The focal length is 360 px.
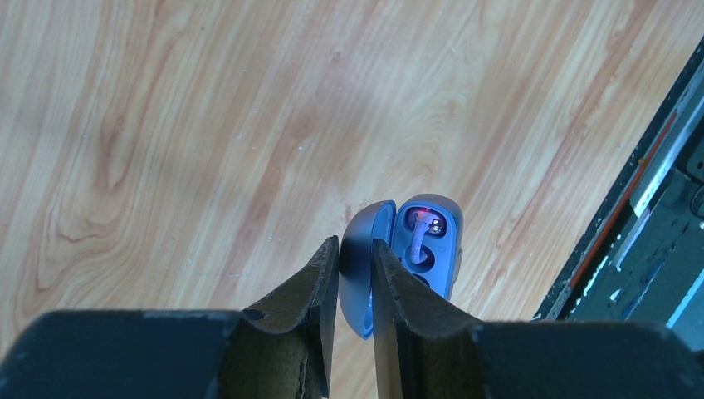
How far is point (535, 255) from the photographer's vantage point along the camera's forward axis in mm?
314

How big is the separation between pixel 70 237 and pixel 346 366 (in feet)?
0.733

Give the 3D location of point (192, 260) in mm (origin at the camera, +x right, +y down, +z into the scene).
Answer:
(-117, 41, 252)

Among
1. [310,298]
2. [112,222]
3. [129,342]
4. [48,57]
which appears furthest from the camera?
[112,222]

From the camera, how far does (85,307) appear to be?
0.803 feet

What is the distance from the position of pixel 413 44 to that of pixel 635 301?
13.02 inches

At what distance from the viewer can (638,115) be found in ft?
0.979

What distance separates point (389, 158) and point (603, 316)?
0.911 feet

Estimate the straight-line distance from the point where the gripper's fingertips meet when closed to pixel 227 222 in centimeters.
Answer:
13.5

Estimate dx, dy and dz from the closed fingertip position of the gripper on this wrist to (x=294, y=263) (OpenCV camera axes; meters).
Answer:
(-0.046, 0.027, 0.119)

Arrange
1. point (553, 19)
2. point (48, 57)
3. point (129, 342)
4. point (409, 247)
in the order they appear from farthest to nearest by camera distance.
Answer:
1. point (553, 19)
2. point (48, 57)
3. point (409, 247)
4. point (129, 342)

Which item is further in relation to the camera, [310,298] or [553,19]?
[553,19]

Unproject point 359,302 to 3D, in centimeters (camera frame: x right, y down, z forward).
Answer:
(0.1, 4.1, 14.6)

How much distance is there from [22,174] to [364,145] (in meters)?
0.213

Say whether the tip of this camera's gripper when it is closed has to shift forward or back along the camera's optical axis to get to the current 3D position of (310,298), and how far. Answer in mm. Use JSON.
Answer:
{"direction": "back", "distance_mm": 64}

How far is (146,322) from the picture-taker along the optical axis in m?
0.034

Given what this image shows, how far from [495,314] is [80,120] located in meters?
0.345

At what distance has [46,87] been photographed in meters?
0.207

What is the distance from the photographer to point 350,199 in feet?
0.869

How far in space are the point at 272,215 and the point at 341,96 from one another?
0.096 meters

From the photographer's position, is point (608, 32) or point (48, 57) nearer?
point (48, 57)

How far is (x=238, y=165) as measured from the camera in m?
0.242

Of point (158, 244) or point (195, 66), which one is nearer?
point (195, 66)

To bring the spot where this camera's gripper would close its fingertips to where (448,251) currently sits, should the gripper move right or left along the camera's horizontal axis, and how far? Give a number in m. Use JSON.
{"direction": "right", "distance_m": 0.038}

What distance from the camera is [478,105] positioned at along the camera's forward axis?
0.266 meters

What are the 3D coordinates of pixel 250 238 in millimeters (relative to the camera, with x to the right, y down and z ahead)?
(-77, 26, 257)

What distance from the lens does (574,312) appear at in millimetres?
343
